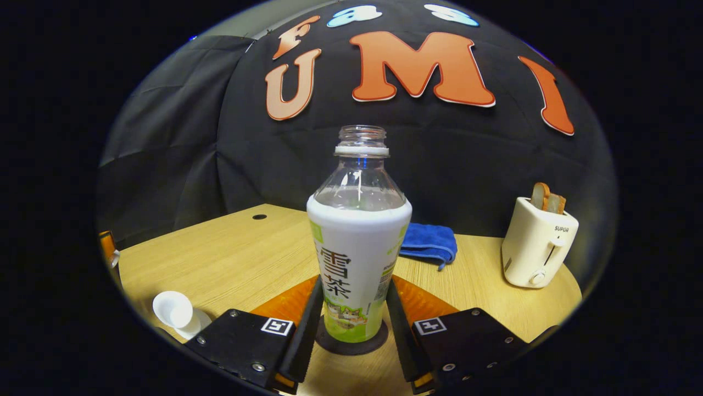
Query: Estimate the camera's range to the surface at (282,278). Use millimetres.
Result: around 261 millimetres
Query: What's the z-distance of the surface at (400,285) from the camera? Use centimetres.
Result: around 11.7 centimetres
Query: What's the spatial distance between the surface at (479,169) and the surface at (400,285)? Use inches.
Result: around 13.9 inches
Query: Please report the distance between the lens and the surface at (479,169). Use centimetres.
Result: around 31.5 centimetres
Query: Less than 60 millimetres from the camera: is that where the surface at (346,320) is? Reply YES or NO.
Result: NO
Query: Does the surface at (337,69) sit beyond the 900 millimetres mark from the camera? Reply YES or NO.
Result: NO
